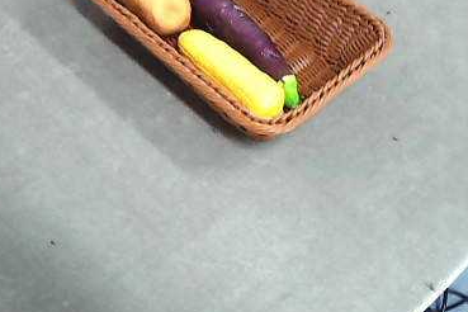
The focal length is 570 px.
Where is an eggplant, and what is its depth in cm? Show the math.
Location: (217, 12)
Edges: (242, 54), (263, 31)
Apparent size = √((263 − 242)² + (54 − 31)²) = 31 px
Physical size ≈ 3.1 cm
Depth = focal length × physical size / apparent size = 570 × 3.1 / 31 = 57.0 cm
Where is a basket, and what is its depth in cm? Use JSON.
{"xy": [329, 37], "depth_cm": 59.2}
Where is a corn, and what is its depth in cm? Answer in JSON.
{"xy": [211, 53], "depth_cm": 54.6}
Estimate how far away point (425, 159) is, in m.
0.554
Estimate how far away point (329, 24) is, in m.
0.585
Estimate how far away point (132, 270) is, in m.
0.484
